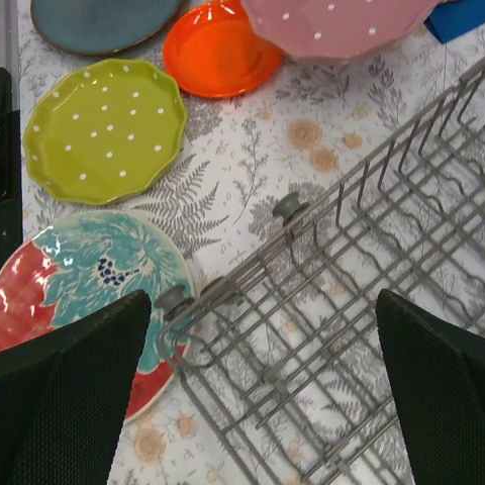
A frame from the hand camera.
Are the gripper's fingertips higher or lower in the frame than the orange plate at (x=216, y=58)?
lower

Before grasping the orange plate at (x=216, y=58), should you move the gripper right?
no

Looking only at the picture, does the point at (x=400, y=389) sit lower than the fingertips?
yes

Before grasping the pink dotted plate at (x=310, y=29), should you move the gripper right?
yes

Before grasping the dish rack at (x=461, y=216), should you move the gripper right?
yes

